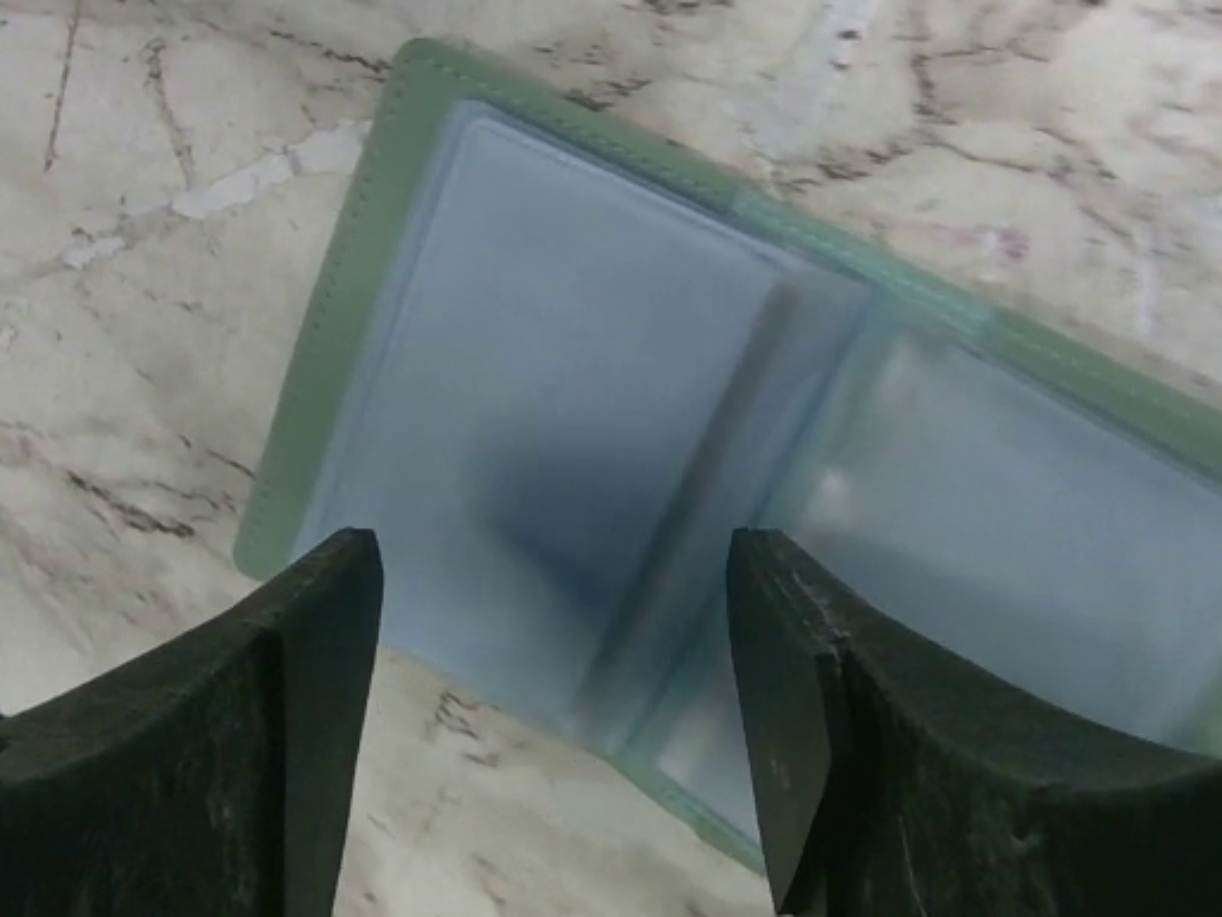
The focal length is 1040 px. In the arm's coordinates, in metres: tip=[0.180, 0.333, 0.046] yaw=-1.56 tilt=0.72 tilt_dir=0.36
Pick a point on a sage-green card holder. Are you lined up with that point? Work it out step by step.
Sage-green card holder: pixel (620, 370)
Where the gripper would land, going straight down: (614, 493)
Gap right in the picture ≈ 0.001 m
Gap up in the picture ≈ 0.022 m
Picture right, in the arm's axes = (cos(yaw), sin(yaw)) = (cos(-1.56), sin(-1.56)) = (0.011, -1.000)
Picture up, in the arm's axes = (-sin(yaw), cos(yaw)) = (1.000, 0.011)
Move = gap right × picture right + gap up × picture up = 0.001 × (0.011, -1.000) + 0.022 × (1.000, 0.011) = (0.022, -0.001) m
Goal = tip + move = (0.180, 0.333) + (0.022, -0.001) = (0.202, 0.332) m
Distance to move = √(0.022² + (-0.001)²) = 0.022 m
Lined up (within 0.02 m)? 0.022 ≥ 0.02, so no
